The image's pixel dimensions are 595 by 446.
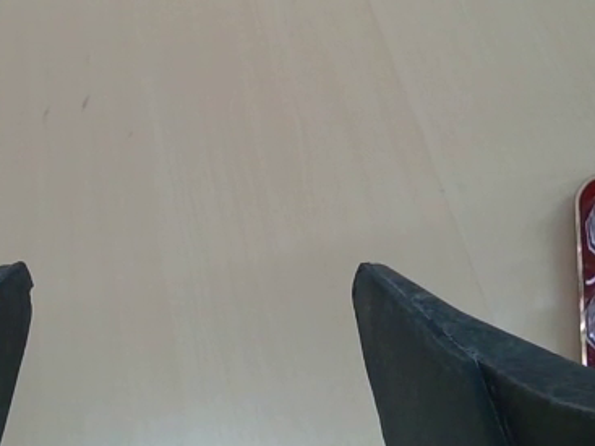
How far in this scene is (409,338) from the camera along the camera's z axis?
0.116 m

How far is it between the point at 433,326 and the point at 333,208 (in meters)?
0.350

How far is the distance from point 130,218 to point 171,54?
15.7 centimetres

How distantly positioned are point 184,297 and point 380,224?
14.4 cm

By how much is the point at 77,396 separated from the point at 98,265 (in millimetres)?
92

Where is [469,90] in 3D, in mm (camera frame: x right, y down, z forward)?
(129, -101, 499)

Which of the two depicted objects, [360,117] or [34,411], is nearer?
[34,411]

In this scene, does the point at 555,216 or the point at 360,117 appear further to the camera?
the point at 360,117

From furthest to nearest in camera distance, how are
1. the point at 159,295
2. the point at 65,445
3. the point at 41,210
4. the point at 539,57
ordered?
1. the point at 539,57
2. the point at 41,210
3. the point at 159,295
4. the point at 65,445

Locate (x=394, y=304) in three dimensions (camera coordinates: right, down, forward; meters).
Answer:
(0.018, 0.015, 0.125)

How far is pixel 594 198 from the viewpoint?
1.435 feet

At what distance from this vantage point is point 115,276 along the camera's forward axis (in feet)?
1.424

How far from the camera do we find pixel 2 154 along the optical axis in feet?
1.587

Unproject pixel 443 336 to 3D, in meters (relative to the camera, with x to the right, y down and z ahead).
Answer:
(0.022, 0.017, 0.101)

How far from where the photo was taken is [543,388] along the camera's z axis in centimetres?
8.0

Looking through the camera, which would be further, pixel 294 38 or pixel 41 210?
pixel 294 38

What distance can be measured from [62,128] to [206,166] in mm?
128

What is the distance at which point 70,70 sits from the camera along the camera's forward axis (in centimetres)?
52.2

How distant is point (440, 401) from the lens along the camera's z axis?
0.102 m

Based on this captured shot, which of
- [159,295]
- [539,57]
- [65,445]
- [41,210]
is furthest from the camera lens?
[539,57]

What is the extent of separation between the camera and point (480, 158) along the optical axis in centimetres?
47.0

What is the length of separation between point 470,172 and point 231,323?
20.0cm

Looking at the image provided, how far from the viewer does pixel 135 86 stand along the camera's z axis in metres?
0.511
